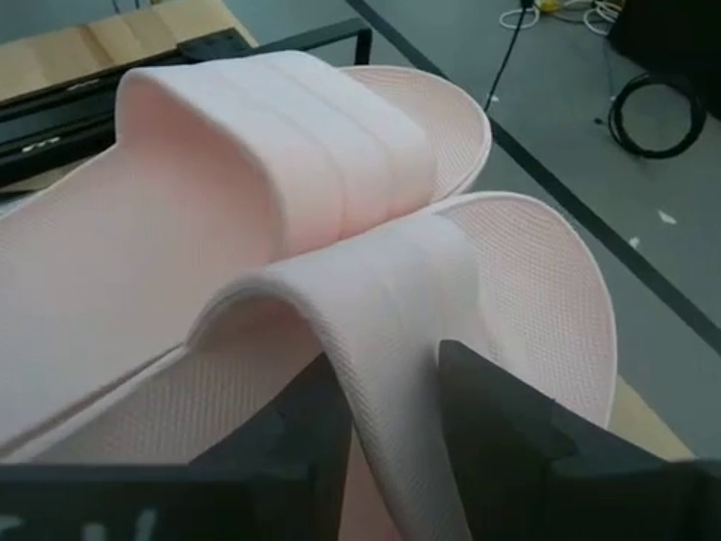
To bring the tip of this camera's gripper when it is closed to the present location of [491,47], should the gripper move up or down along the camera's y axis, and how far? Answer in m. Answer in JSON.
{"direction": "up", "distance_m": 0.904}

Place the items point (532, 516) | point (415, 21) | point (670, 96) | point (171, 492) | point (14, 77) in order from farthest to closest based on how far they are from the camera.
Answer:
point (415, 21) > point (670, 96) > point (14, 77) > point (532, 516) > point (171, 492)

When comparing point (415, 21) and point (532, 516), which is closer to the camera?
point (532, 516)

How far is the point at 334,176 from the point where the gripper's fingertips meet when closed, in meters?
0.06

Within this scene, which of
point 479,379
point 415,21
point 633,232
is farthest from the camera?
point 415,21

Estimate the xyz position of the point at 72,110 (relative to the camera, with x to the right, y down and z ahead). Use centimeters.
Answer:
(-23.2, -12.9, 39.0)

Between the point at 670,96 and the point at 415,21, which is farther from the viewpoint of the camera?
the point at 415,21

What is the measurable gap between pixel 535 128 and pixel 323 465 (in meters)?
1.82

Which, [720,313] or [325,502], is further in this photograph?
[720,313]

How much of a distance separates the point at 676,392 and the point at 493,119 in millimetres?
1026

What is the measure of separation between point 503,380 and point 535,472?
0.02 meters

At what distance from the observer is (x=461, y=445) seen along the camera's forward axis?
8.8cm

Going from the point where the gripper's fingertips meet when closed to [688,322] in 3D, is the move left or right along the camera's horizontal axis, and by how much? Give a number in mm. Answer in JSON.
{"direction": "right", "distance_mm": 883}

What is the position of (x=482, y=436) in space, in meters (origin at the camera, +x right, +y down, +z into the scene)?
(0.020, 0.027, 0.079)

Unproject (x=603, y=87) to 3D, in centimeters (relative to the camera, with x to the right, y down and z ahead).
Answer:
(91.3, -68.7, 184.4)

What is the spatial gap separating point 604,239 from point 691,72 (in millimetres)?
869

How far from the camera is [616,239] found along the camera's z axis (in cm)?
147.1

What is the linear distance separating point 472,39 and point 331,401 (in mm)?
2165

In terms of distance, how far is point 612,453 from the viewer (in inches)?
2.41

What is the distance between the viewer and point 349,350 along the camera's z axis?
0.283 ft

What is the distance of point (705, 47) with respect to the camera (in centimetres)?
173.9

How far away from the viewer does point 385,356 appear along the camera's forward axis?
3.60 inches

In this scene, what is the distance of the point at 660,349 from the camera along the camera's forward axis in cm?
127.8

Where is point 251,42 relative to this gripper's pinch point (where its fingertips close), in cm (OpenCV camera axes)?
(-11.6, -24.3, 36.9)

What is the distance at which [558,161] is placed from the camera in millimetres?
1623

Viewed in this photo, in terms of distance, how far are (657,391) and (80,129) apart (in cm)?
133.4

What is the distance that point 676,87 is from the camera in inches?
59.56
